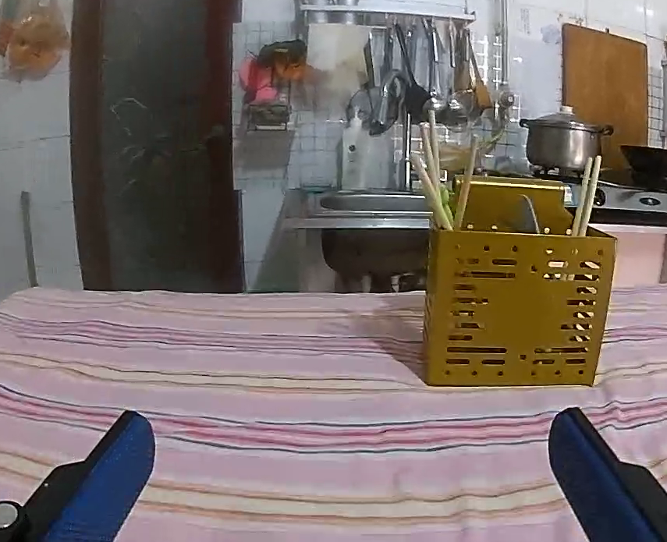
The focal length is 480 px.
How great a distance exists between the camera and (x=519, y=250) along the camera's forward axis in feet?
1.137

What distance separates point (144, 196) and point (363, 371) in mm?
1486

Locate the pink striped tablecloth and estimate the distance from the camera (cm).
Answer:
(270, 406), 34.2 cm

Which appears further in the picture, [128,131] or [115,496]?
[128,131]

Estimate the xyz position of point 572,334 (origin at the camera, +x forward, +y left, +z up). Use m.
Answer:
(0.359, -0.195, -0.052)

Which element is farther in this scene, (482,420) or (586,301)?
(586,301)

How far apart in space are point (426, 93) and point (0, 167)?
1515mm

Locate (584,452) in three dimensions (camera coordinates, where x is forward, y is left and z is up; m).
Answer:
(0.083, -0.051, -0.037)

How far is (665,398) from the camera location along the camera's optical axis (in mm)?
321

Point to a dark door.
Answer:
(156, 96)

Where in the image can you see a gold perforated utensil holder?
(520, 308)

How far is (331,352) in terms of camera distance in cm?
43.1

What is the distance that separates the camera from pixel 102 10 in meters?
1.441

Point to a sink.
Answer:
[371,206]

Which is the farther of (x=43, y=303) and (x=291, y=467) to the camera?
(x=43, y=303)

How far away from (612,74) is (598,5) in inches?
11.71

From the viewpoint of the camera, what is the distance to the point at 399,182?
1571mm

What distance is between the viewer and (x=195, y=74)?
1.539 metres

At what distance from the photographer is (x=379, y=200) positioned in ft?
4.662

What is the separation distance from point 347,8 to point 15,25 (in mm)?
1183

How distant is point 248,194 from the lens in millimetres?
1653
